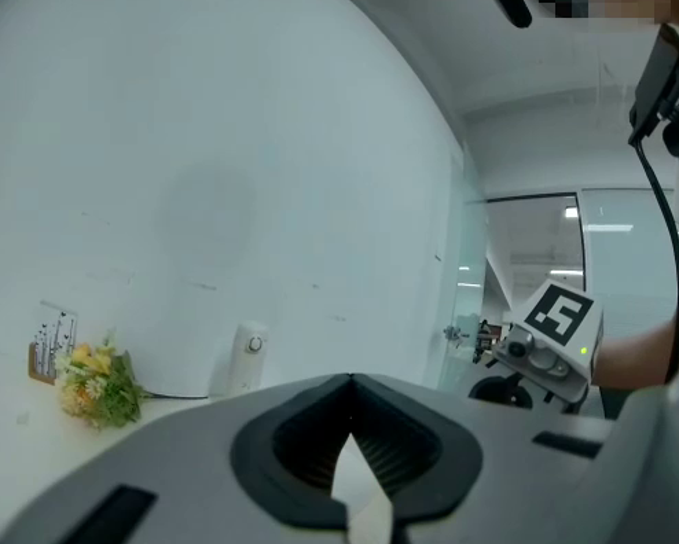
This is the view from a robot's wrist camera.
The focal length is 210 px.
### Of the surface at (454, 166) and the surface at (340, 254), which one is farther from the camera?
The surface at (454, 166)

### depth of the surface at (470, 235)
Round it.
116 centimetres

### The surface at (502, 246) is less than 600 centimetres from camera, true?
Yep

### Guess how far the surface at (344, 199) is from the lens. Round it.
60 centimetres

### distance camera the surface at (314, 194)
Round it.
53 centimetres

### Report the depth value at the surface at (393, 228). Round it.
76 centimetres

### Taking depth into account, what's the distance between the surface at (470, 235) and the surface at (502, 246)? Round it.
328 centimetres

